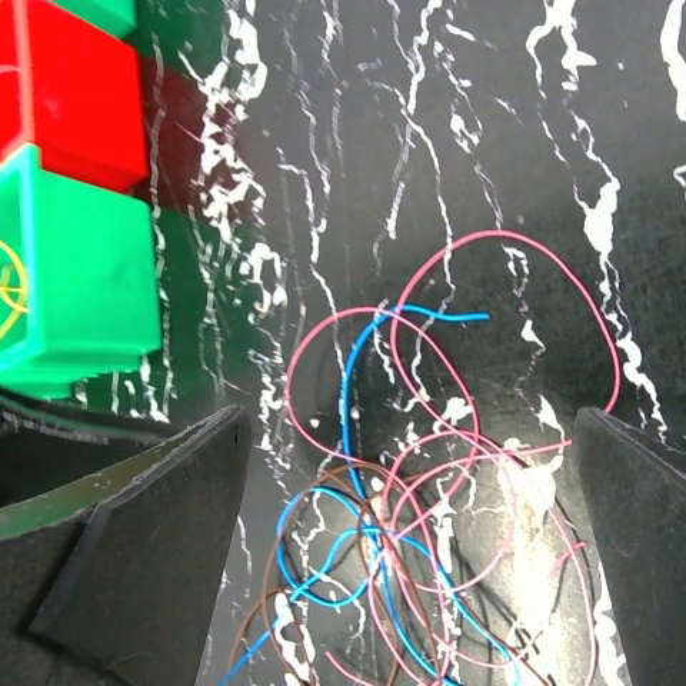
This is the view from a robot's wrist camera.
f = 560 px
**Question:** how far is the hand from the red plastic bin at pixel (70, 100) at the finger tips
Measure in millimeters. Roughly is fine.
**Answer:** 330 mm

